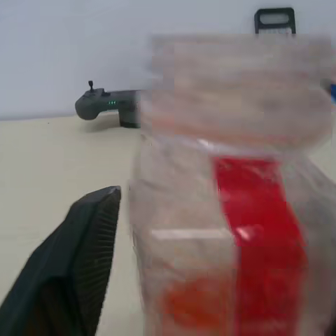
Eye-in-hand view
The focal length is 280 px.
In this image, the depth of pixel (84, 213) is roughly 7.4 centimetres.
In this image, the depth of pixel (57, 239) is roughly 6.6 centimetres.
In this image, the depth of pixel (293, 22) is roughly 54.7 centimetres.
In this image, the depth of pixel (67, 218) is roughly 7.3 centimetres.
In this image, the depth of pixel (97, 237) is roughly 7.3 centimetres.
